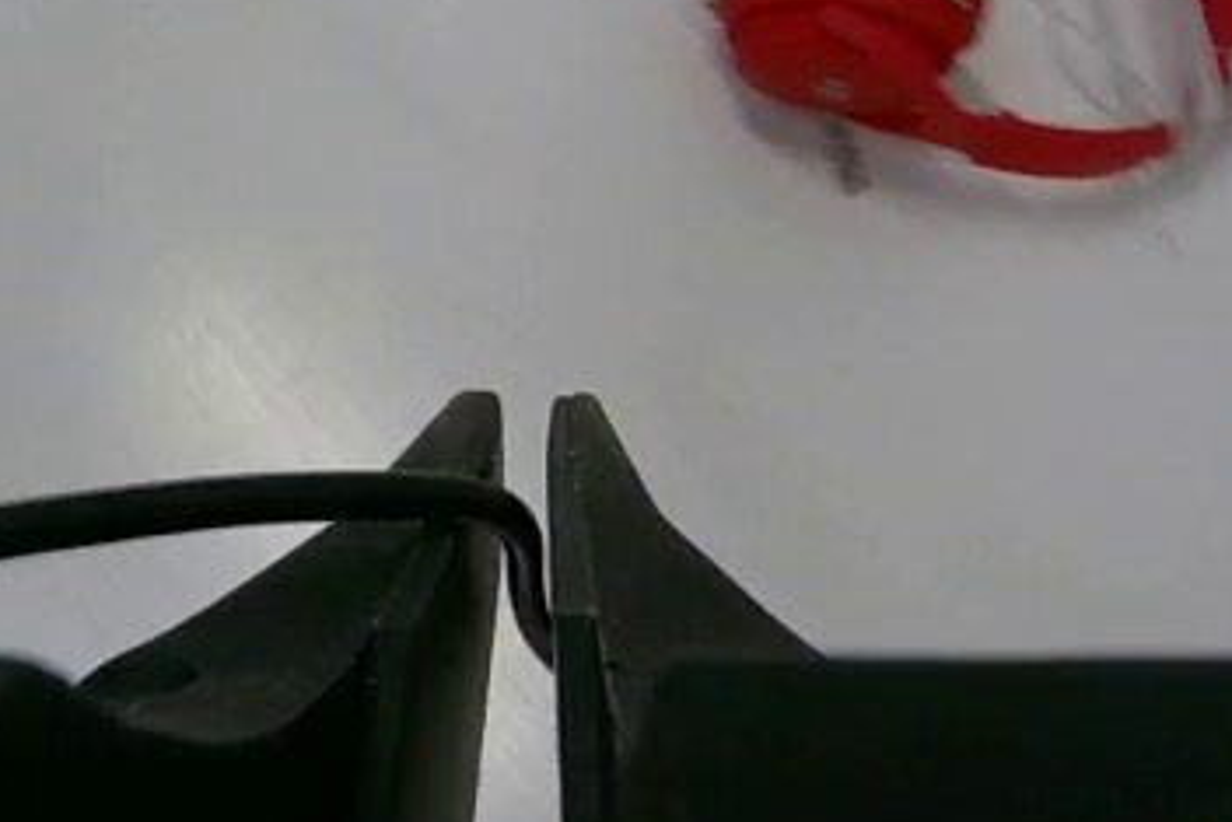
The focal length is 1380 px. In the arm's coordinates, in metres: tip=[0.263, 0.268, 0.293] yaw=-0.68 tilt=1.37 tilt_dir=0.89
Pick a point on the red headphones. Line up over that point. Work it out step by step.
Red headphones: at (967, 12)
Spot straight below the gripper: (553, 779)
Error right in the picture ≈ 0.134 m
Error up in the picture ≈ 0.228 m
Picture right, in the arm's axes = (cos(yaw), sin(yaw)) = (cos(-0.68), sin(-0.68)) = (0.778, -0.629)
Picture up, in the arm's axes = (-sin(yaw), cos(yaw)) = (0.629, 0.778)
Move = error right * picture right + error up * picture up = 0.134 * (0.778, -0.629) + 0.228 * (0.629, 0.778) = (0.248, 0.093) m
New position = tip + move = (0.263, 0.268) + (0.248, 0.093) = (0.511, 0.361) m
Distance to move = sqrt(0.248^2 + 0.093^2) = 0.265 m
Lined up already (within 0.02 m)? 0.265 >= 0.02, so no
